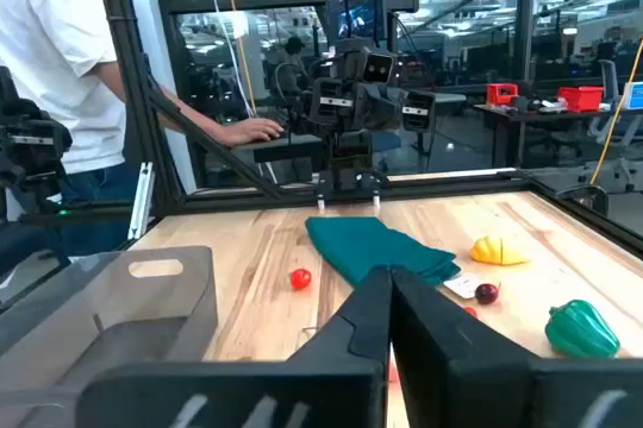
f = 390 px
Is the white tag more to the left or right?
Right

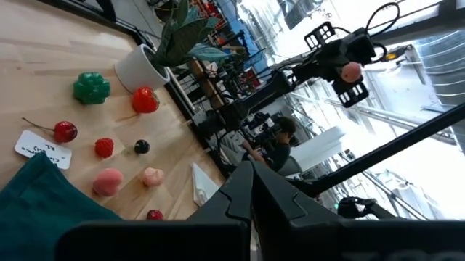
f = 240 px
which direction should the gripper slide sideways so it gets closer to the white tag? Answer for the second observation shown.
Left

